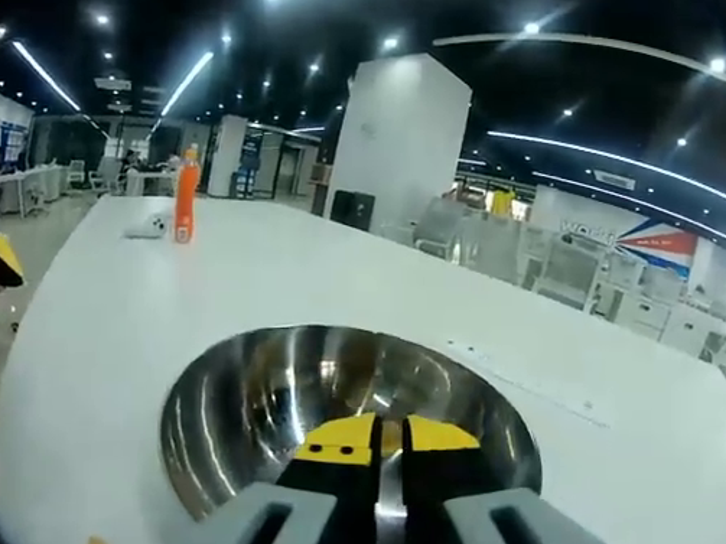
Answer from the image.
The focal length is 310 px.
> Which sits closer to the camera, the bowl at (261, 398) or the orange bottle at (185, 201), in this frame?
The bowl.
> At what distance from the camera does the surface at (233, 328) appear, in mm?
384 mm.
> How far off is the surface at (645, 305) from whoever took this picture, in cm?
143.9 cm.
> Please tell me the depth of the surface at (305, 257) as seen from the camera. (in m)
0.802 m.
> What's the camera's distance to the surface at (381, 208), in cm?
297.1 cm.
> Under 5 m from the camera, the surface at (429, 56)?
Yes.
